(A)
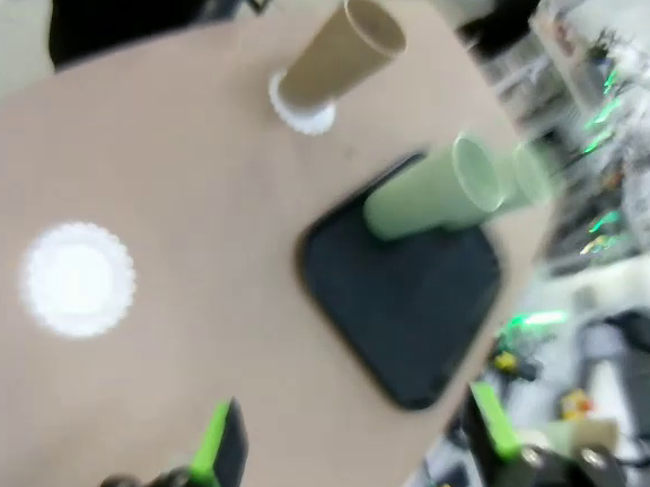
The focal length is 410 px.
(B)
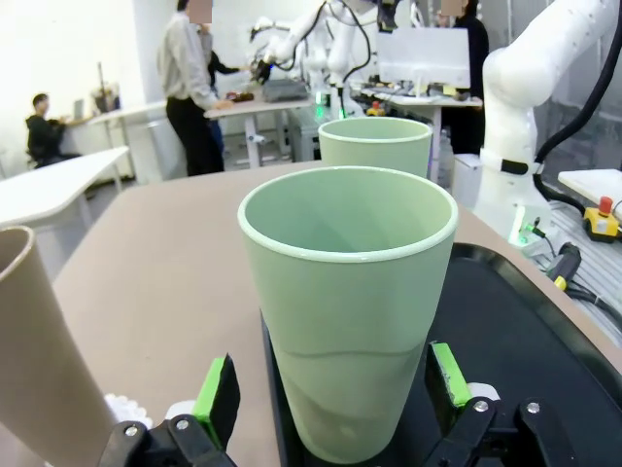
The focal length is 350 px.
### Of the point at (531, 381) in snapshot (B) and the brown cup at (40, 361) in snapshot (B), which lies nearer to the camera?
The brown cup at (40, 361) in snapshot (B).

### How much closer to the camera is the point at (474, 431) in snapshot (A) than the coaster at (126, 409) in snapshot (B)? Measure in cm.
11.3 centimetres.

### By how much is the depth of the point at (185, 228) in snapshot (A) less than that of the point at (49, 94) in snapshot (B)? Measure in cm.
241.1 centimetres.

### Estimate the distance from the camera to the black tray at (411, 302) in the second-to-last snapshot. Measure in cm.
51.5 centimetres.

